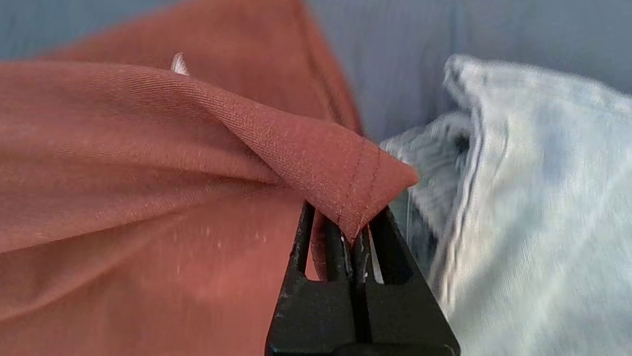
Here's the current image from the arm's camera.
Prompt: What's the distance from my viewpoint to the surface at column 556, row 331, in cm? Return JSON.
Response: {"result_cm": 18.6}

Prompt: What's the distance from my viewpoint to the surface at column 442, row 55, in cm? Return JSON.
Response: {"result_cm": 25.1}

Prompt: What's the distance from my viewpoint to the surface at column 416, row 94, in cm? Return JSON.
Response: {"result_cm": 24.9}

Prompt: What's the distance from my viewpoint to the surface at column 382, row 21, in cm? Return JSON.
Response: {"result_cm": 24.9}

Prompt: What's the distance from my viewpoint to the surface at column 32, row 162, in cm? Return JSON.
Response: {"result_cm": 19.5}

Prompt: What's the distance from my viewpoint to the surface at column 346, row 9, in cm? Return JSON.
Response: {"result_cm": 24.7}

